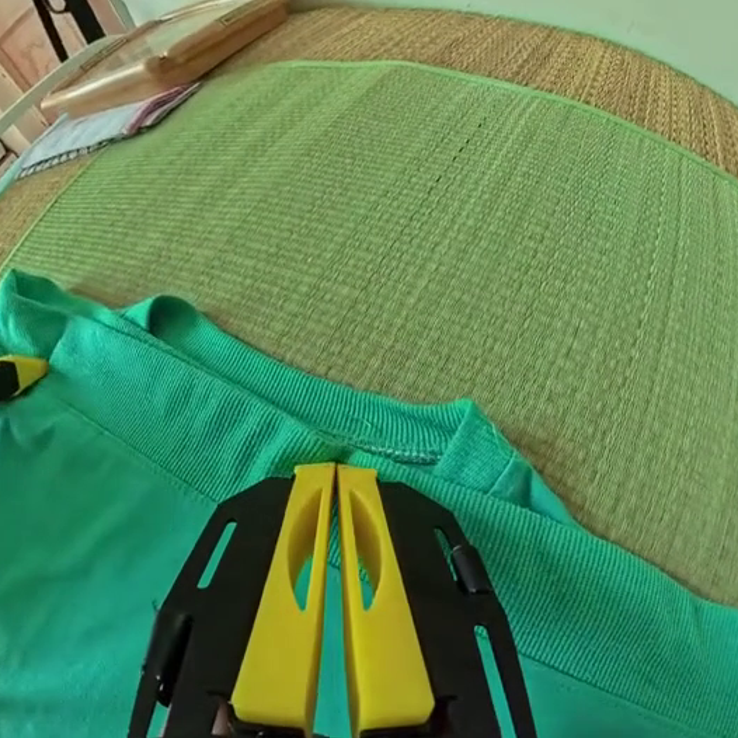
1. how far the spot at pixel (148, 350) from the spot at pixel (345, 235)
Answer in centimetres.
Close to 15.9 centimetres.
2. I need the actual distance from the spot at pixel (112, 637) to the spot at pixel (481, 164), not the on-screen one. Answer in centimetres.
My estimate is 41.8 centimetres.
3. Which sits further from the lens, the spot at pixel (112, 637) or the spot at pixel (345, 235)?
It's the spot at pixel (345, 235).
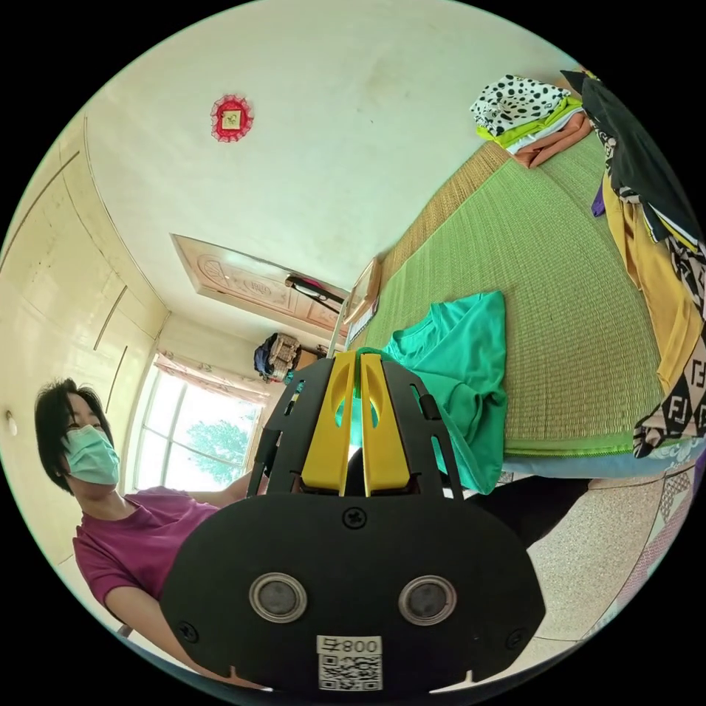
4. how far the spot at pixel (204, 255) from the spot at pixel (492, 264)
Answer in centimetres.
Close to 221.7 centimetres.
5. I need the actual distance from the spot at pixel (230, 440) to the spot at pixel (460, 318), not the on-screen one. Answer in centimetres.
My estimate is 381.6 centimetres.
6. Which sits further from the lens, the spot at pixel (460, 318) or the spot at pixel (204, 255)?
It's the spot at pixel (204, 255).
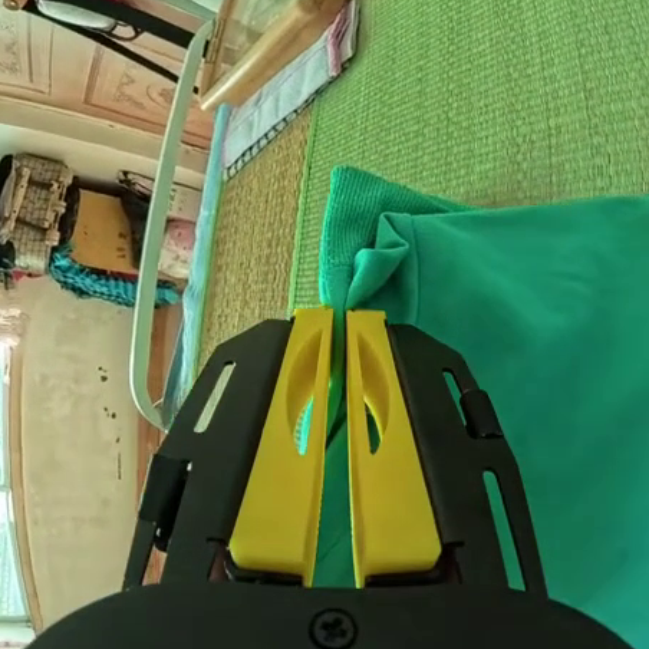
7. how far the spot at pixel (36, 328) from the spot at pixel (69, 221)
Answer in centimetres.
Close to 97.1 centimetres.
8. I need the actual distance from the spot at pixel (16, 474) to the spot at pixel (2, 546), not the on-screen one. Answer in centimetres.
My estimate is 71.1 centimetres.
9. Which sits further from the lens, the spot at pixel (124, 481) or the spot at pixel (69, 221)?
It's the spot at pixel (124, 481).
